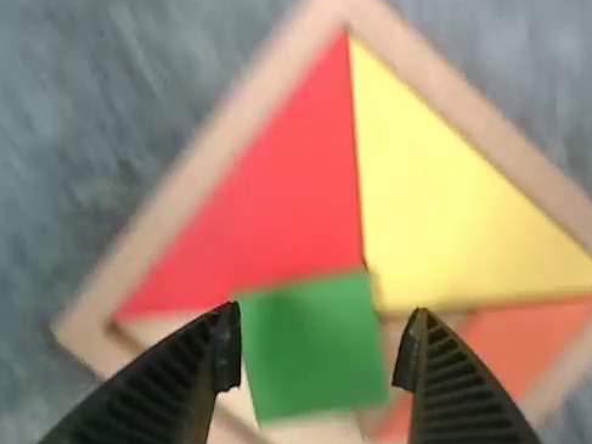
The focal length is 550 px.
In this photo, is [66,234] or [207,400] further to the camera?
[66,234]

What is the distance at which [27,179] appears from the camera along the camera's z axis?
148mm

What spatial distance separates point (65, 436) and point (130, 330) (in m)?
0.07

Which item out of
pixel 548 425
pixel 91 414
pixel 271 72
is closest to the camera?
pixel 91 414

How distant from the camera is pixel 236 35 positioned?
0.478 feet

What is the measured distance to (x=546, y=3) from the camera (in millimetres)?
149

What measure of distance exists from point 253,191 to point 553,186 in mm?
80

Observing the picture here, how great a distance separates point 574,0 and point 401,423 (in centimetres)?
12.5

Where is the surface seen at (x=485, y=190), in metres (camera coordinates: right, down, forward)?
(0.050, -0.008, 0.146)

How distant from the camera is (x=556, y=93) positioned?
0.499 feet

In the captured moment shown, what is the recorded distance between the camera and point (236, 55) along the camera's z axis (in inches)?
5.76

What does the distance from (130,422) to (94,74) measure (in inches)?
3.72

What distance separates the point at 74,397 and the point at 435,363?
0.11 meters

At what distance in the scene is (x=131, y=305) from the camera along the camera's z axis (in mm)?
147

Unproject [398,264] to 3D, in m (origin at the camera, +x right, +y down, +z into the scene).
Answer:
(0.027, 0.011, 0.148)

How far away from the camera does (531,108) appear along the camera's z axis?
15.2 cm

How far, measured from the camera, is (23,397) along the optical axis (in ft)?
0.51

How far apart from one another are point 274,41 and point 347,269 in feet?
0.21

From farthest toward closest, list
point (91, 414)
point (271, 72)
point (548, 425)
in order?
point (548, 425)
point (271, 72)
point (91, 414)

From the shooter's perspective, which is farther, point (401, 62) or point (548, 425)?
point (548, 425)

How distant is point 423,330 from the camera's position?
0.12 metres

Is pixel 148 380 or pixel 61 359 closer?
pixel 148 380

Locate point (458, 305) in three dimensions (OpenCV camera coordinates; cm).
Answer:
(4.5, 2.3, 15.1)
